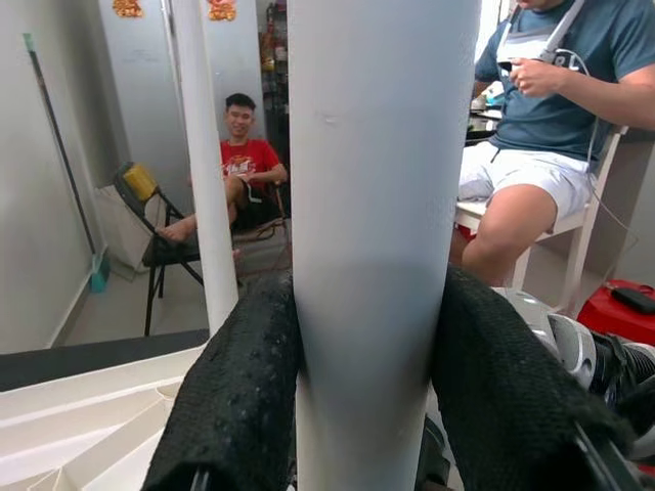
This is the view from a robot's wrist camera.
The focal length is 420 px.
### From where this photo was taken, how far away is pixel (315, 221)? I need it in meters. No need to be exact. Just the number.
0.07

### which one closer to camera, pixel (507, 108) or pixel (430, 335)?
pixel (430, 335)

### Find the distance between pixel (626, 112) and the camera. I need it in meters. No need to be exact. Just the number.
0.97

